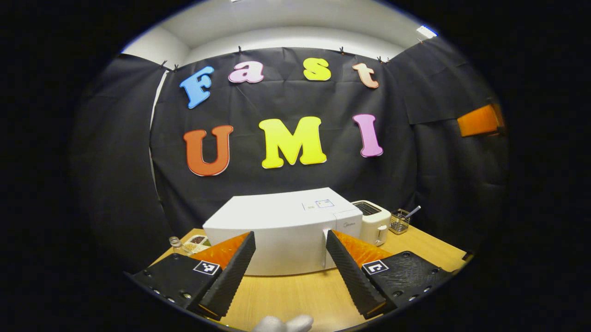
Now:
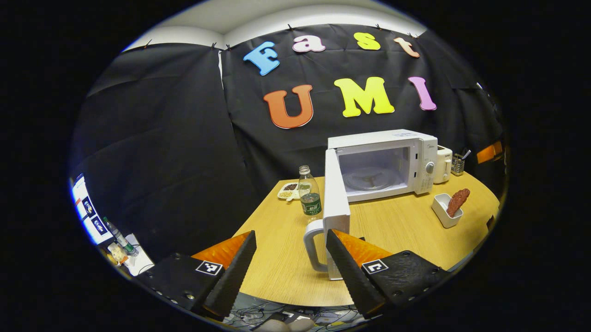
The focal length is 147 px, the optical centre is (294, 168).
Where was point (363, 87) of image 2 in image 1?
[292, 131]
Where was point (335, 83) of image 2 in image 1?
[260, 125]
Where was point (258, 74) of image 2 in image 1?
[186, 106]
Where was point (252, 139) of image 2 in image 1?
[168, 181]
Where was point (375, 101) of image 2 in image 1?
[303, 148]
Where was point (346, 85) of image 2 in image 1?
[272, 128]
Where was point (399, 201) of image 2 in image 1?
[304, 279]
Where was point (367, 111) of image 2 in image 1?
[292, 162]
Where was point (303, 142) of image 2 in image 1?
[216, 192]
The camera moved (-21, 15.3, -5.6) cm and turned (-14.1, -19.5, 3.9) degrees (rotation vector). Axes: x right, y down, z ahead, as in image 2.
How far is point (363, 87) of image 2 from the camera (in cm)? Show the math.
Same point in image 1: (292, 131)
Lens distortion: too large to triangulate
Estimated depth ≈ 71.0 cm
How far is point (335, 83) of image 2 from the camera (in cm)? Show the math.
Same point in image 1: (260, 125)
Lens distortion: too large to triangulate
Estimated depth ≈ 73.7 cm
